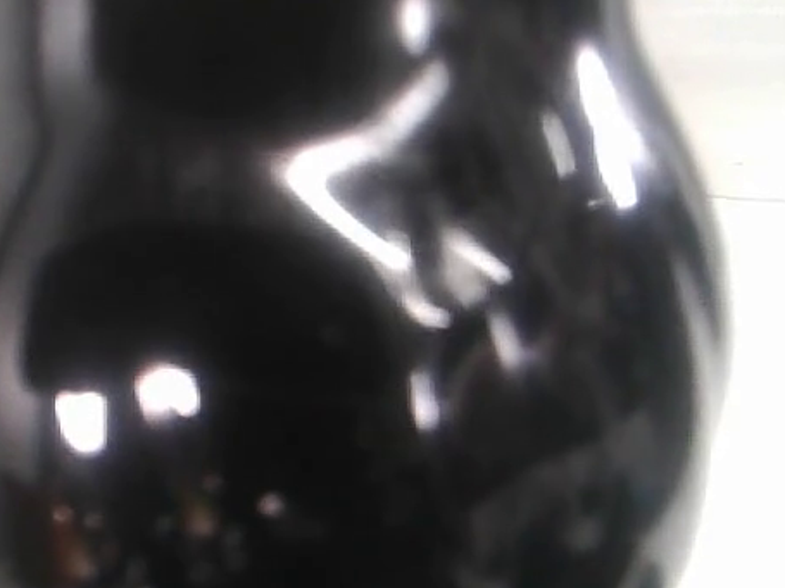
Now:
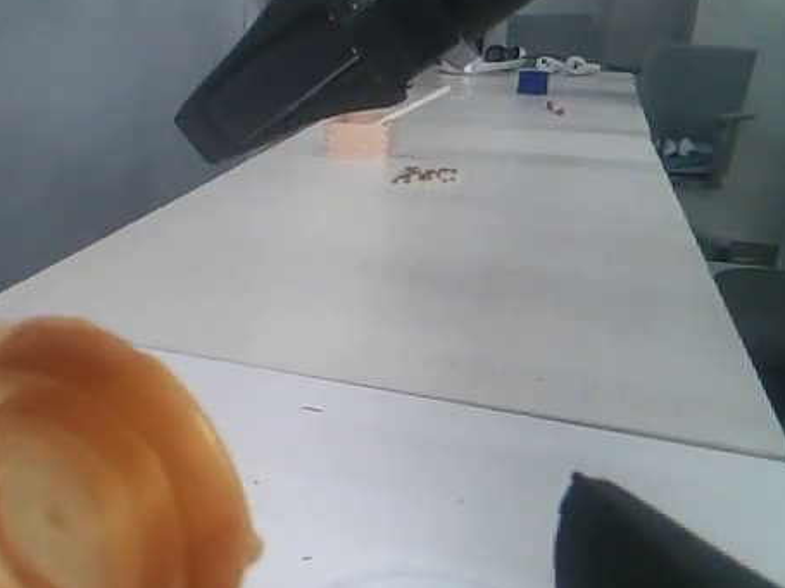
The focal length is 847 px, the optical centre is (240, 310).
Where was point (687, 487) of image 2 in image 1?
out of view
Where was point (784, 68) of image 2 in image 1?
out of view
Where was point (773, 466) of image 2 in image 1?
out of view
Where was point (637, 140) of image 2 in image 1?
out of view
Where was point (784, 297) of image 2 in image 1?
out of view
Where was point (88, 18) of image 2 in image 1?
out of view
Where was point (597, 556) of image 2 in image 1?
on the gripper
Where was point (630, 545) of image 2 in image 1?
on the gripper
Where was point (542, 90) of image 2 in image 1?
out of view
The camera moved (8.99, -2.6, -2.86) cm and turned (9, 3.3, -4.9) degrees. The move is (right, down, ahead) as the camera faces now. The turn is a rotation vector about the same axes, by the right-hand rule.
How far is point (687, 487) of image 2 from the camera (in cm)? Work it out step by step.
In image 1: out of view, so can't triangulate
Depth by eye ≈ 53.5 cm
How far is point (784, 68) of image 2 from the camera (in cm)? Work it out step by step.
In image 1: out of view, so can't triangulate
Depth by eye ≈ 297.3 cm
